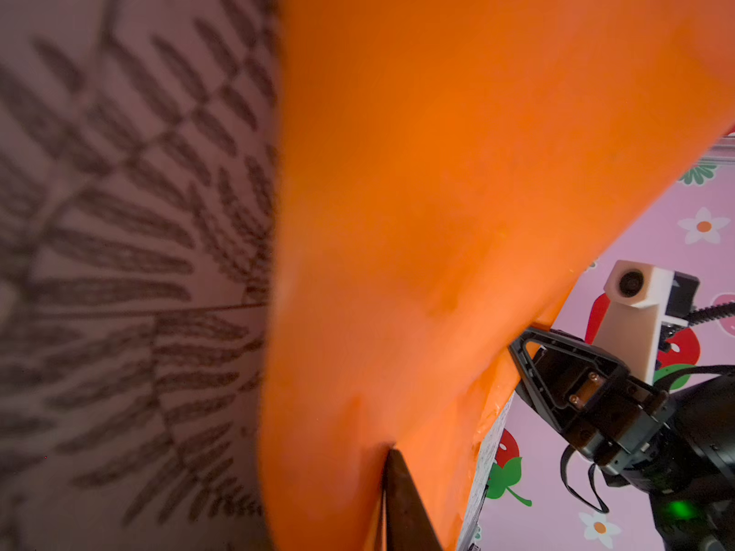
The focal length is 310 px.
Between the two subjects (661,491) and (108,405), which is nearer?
(108,405)

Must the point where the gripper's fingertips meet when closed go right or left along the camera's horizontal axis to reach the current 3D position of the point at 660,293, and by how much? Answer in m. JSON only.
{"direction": "right", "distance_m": 0.216}

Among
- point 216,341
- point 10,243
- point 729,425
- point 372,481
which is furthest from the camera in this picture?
point 729,425

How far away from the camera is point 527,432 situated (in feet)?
2.140

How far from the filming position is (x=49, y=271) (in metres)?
0.033

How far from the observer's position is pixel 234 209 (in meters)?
0.048

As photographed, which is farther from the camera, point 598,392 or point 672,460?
point 672,460

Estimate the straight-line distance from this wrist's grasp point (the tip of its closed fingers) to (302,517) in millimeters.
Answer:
24

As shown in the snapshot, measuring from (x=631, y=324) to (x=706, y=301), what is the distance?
1.607ft

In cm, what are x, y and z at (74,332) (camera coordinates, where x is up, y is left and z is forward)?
(-0.6, 3.4, 3.6)

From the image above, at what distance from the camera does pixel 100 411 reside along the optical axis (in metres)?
0.040

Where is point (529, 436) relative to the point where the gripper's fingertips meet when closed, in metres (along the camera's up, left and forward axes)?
(-0.272, -0.350, 0.557)

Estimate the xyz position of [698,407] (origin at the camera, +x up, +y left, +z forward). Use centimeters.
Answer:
(-9.4, -25.4, 23.1)

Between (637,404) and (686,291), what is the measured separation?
9.0cm

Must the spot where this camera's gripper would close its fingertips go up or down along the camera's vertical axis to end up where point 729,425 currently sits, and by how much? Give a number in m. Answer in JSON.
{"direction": "down", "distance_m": 0.045}

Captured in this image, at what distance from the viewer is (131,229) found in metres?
0.038

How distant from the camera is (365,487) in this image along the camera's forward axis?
83 mm

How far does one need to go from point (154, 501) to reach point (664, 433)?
13.48 inches

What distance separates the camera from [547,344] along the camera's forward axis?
0.732 feet

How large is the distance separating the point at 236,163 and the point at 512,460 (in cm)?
80.6

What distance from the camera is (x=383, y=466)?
3.46 inches

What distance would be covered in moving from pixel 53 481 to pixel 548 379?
0.277 m

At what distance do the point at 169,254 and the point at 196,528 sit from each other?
50 millimetres

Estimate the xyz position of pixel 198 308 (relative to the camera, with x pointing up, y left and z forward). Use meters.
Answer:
(-0.005, 0.026, 0.047)

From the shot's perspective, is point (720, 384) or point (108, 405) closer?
point (108, 405)

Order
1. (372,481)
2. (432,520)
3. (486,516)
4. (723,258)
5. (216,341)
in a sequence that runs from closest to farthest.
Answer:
(216,341) → (372,481) → (432,520) → (723,258) → (486,516)

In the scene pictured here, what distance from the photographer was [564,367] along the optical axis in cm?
23.5
